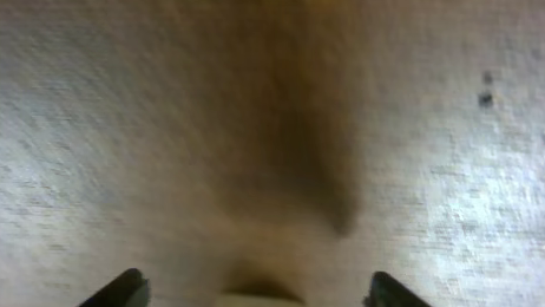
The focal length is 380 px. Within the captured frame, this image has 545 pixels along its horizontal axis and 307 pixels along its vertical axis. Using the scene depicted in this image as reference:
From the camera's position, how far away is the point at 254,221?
106mm

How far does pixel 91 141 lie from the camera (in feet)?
0.316

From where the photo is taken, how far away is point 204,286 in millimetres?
122

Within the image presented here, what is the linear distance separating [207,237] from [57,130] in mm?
50

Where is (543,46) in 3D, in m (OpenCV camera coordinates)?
(0.053, -0.021, 0.076)

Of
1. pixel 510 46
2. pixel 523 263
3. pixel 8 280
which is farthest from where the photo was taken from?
pixel 8 280

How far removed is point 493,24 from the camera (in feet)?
0.245

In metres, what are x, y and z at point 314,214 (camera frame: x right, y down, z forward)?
(0.011, 0.016, 0.103)

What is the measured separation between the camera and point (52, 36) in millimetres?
82

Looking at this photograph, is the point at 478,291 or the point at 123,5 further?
the point at 478,291

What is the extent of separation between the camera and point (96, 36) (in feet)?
0.267

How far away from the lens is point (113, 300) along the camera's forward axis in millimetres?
75

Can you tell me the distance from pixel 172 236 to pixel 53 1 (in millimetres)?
68

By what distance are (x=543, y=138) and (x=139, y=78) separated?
0.298 feet

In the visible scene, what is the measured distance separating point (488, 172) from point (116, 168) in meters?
0.093

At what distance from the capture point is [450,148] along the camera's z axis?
8.9cm

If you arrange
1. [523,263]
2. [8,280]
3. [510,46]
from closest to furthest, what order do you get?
[510,46] < [523,263] < [8,280]

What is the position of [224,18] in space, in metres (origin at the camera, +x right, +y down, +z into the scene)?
(-0.010, -0.028, 0.077)

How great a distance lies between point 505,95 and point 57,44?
98 millimetres

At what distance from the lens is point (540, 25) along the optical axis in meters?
0.074

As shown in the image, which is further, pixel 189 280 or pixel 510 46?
pixel 189 280

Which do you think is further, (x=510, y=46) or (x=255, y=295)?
(x=255, y=295)

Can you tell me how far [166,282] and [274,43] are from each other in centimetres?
8.6
